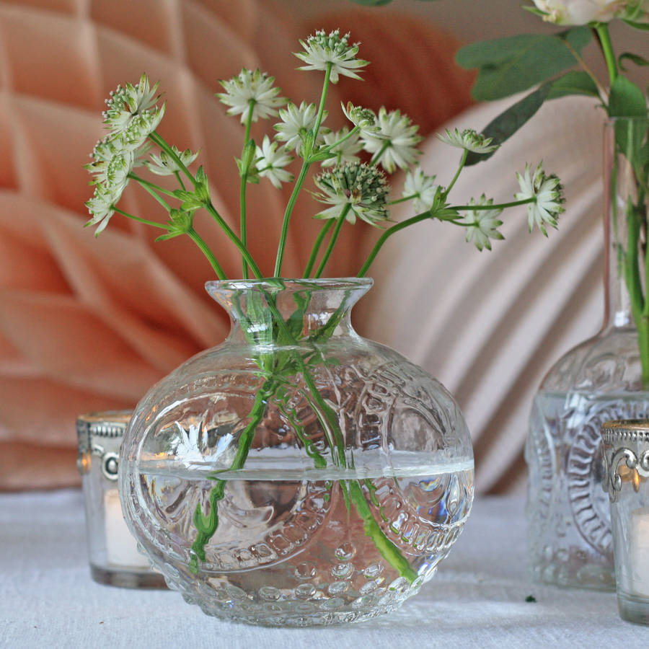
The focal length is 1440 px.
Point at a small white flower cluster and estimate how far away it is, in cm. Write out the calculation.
Location: (309, 144)
Edge pixels: (107, 137), (558, 180)
Size in pixels = sqrt((558 - 107)^2 + (180 - 137)^2) = 453 px
Physical size: about 14.1 cm
Depth = focal length * physical size / size in pixels = 1440 * 14.1 / 453 = 44.8 cm
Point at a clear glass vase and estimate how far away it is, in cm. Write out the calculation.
Location: (296, 464)
Edge pixels: (143, 400), (457, 533)
Size in pixels = sqrt((457 - 143)^2 + (533 - 400)^2) = 341 px
Physical size: about 10.3 cm
Depth = focal length * physical size / size in pixels = 1440 * 10.3 / 341 = 43.5 cm
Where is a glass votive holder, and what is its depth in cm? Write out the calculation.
Location: (108, 506)
Edge pixels: (92, 414), (124, 587)
Size in pixels = sqrt((124 - 92)^2 + (587 - 414)^2) = 176 px
Physical size: about 6.4 cm
Depth = focal length * physical size / size in pixels = 1440 * 6.4 / 176 = 52.4 cm
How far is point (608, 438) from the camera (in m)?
0.46
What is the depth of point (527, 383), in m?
0.78
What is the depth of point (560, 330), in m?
0.77
